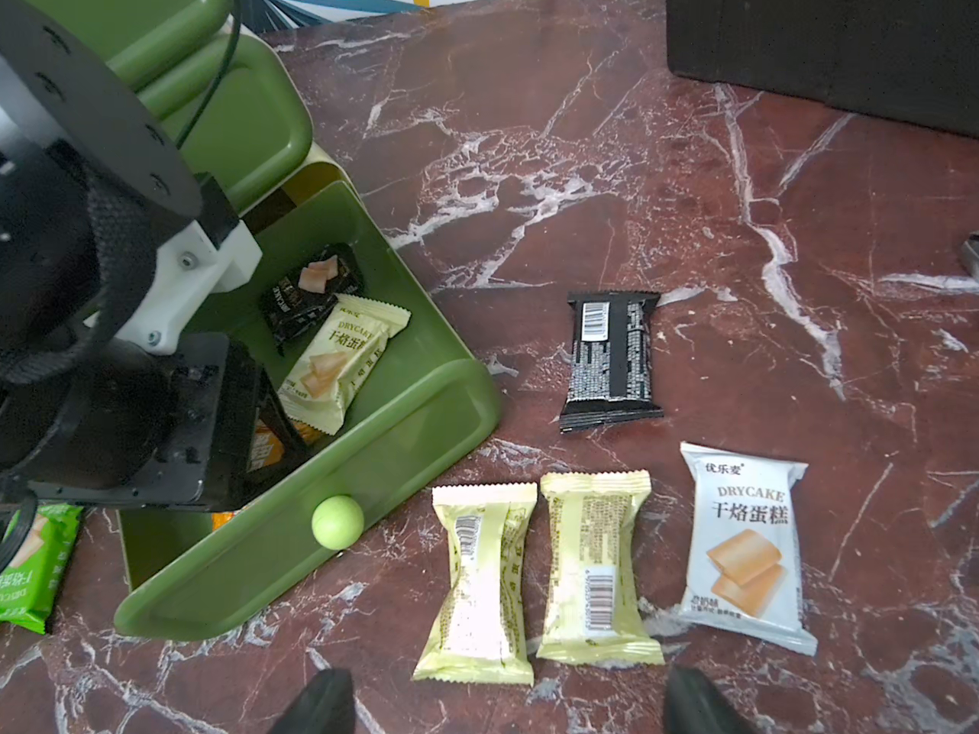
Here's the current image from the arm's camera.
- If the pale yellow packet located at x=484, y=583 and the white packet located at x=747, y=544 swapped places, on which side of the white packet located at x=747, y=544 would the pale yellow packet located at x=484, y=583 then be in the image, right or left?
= right
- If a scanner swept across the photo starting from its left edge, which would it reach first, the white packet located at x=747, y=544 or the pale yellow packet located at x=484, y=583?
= the pale yellow packet
